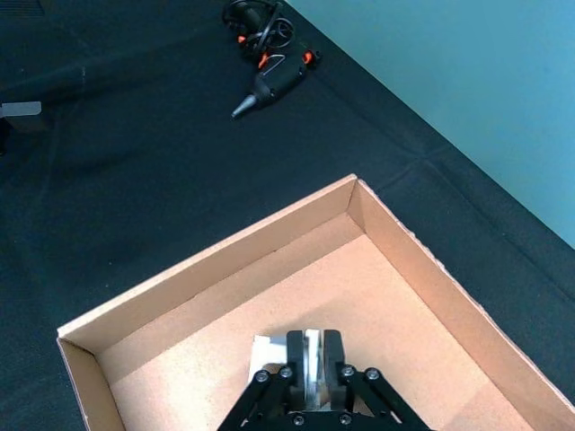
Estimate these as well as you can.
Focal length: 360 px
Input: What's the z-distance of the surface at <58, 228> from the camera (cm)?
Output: 25.6 centimetres
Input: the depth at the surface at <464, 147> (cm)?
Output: 32.3 centimetres
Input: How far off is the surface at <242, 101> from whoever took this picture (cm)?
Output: 31.8 centimetres
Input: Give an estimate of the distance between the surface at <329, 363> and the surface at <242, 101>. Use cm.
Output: 24.6 centimetres
